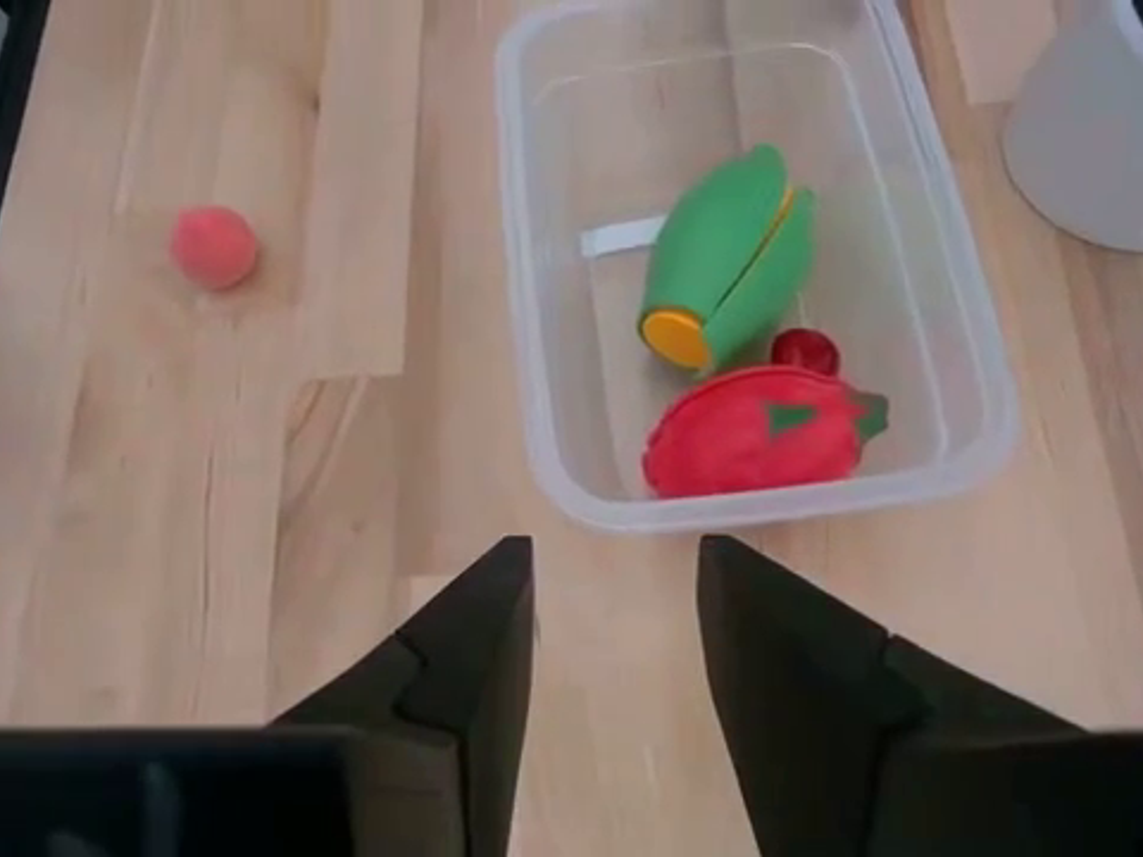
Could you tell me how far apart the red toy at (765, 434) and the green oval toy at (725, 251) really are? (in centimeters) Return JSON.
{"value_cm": 6.3}
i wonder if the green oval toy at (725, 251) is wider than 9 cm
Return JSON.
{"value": false}
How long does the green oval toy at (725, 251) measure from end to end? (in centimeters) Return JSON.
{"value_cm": 7.8}
